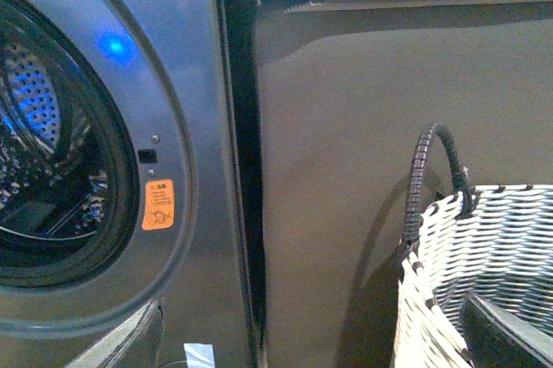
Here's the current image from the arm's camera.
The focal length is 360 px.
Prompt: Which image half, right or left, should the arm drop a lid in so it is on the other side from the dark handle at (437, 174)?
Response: left

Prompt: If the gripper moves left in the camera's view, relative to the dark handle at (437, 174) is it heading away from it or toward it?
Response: away from it

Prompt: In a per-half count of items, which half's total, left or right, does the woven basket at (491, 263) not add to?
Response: left

